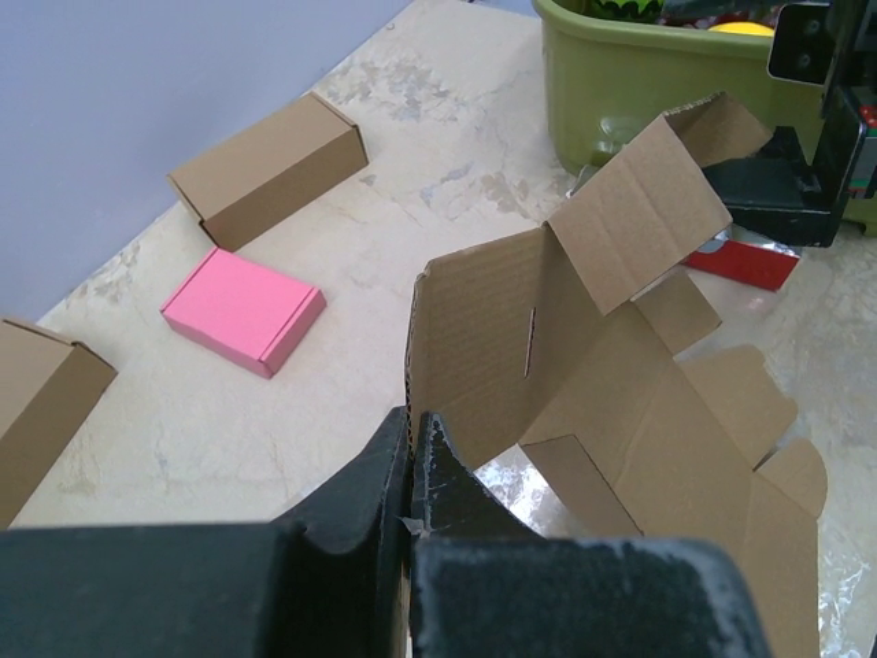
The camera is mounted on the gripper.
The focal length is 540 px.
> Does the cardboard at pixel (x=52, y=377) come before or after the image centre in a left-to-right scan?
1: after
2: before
2
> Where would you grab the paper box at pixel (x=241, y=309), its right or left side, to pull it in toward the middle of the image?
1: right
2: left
1
